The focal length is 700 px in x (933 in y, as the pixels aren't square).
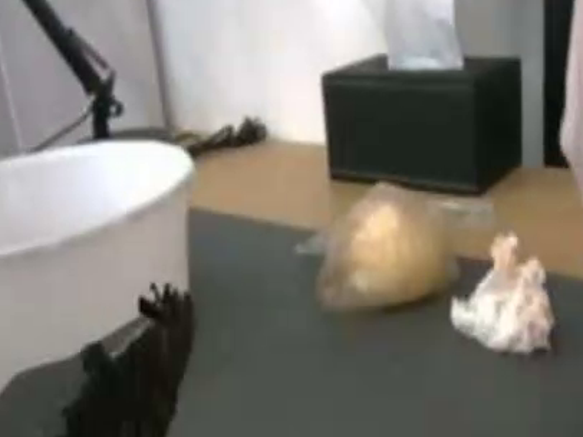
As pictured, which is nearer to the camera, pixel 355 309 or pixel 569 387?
pixel 569 387

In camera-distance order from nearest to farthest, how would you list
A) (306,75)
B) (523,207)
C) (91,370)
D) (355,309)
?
(91,370) → (355,309) → (523,207) → (306,75)

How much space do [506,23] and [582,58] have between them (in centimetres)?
76.8

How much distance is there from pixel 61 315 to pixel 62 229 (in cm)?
19.5

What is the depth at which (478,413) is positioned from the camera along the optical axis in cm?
40.6

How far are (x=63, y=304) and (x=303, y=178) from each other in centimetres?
44.8

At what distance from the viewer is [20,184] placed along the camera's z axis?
0.646 metres

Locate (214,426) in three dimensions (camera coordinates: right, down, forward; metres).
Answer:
(-0.046, 0.098, 0.444)

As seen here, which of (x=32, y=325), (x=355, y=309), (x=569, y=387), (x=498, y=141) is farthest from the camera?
(x=498, y=141)

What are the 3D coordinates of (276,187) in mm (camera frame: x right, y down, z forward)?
(-14, -26, 867)

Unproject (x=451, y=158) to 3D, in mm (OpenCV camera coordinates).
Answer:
(175, -49, 751)

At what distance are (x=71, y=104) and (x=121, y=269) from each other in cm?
93.6

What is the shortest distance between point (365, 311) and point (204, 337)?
0.399 feet

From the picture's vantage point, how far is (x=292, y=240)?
26.91 inches

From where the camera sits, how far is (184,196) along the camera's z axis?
1.740ft

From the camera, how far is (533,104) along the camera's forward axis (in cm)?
95.6

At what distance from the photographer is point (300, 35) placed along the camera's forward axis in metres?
1.015

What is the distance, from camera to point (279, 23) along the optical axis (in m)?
1.038

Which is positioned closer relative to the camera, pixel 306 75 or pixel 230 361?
pixel 230 361

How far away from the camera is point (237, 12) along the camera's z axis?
3.566ft

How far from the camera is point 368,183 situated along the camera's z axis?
0.842 metres

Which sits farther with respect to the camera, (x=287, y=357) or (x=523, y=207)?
(x=523, y=207)

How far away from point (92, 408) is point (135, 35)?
1151 millimetres
